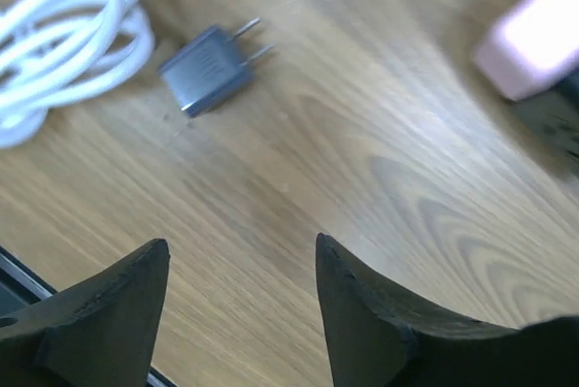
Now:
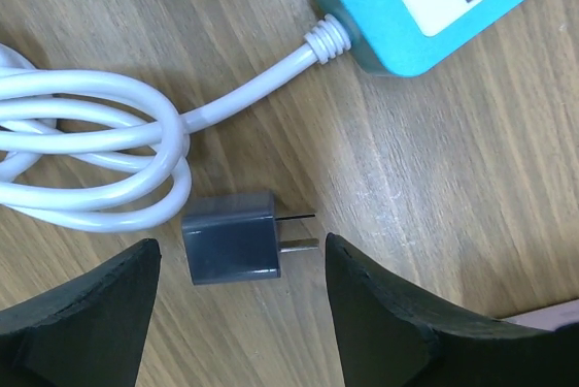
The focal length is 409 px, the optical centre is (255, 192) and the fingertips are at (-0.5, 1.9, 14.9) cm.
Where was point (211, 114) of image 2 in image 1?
out of view
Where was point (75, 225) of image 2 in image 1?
[63, 101]
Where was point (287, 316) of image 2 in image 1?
[294, 138]
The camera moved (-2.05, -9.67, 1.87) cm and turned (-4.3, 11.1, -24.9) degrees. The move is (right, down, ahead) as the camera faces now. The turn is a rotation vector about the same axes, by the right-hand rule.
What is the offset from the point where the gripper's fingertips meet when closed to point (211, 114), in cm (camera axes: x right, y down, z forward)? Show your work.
Match in image 1: out of view, so can't triangulate
Depth ≈ 13.8 cm
Right of the camera = (x - centre x) * depth / focal length = (211 - 255) * 13.8 / 409 = -1.5 cm
Down from the camera = (y - centre y) * depth / focal length = (114 - 192) * 13.8 / 409 = -2.6 cm
Offset = (right, down, depth) - fingertips = (-1.5, -2.6, 13.8) - (-0.5, 1.9, 14.9) = (-1.0, -4.5, -1.1) cm
Would closing now pinch that exact spot? no
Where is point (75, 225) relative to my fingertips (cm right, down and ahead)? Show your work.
Match in image 1: (63, 101)
Lens distortion: small
Without the rotation = (63, 101) rotated by (4.3, -11.1, 24.9) degrees = (25, -45)
Parallax in y = -45 - 225 = -270 px
Pixels from centre = -45 - 192 = -237 px
Depth = (focal length * move down - pixels from centre * move ahead) / parallax = (409 * (-9.67) - (-237) * 1.87) / (-270) = (-3955.03 - (-443.19)) / (-270) = -3511.84 / (-270) = 13.0 cm
Right of the camera = (x - centre x) * depth / focal length = (75 - 255) * 13.0 / 409 = -5.7 cm
Down from the camera = (y - centre y) * depth / focal length = (225 - 192) * 13.0 / 409 = 1.0 cm
Offset = (right, down, depth) - fingertips = (-5.7, 1.0, 13.0) - (-0.5, 1.9, 14.9) = (-5.2, -0.9, -1.9) cm
Would closing now pinch that exact spot? no
